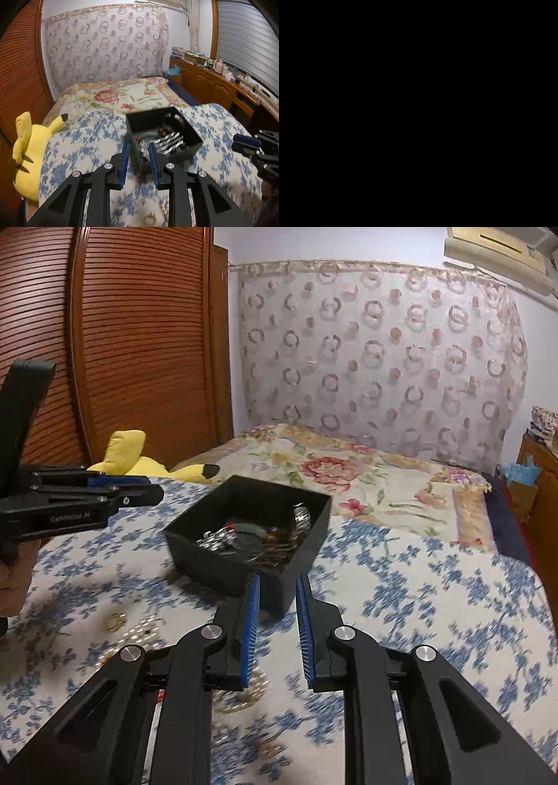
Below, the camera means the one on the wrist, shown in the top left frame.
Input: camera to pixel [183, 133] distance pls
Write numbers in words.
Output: Two hundred thirty-eight millimetres.
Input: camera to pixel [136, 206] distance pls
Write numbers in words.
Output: One hundred thirty-nine millimetres.
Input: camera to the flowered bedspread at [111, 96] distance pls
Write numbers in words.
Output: One thousand seven millimetres.
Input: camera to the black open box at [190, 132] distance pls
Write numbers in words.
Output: Two hundred sixteen millimetres.
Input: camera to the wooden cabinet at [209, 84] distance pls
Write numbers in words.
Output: One thousand two hundred sixteen millimetres.
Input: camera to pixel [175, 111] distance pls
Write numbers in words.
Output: Two hundred sixty-one millimetres.
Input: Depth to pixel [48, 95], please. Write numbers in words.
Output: Eight hundred thirty-seven millimetres.
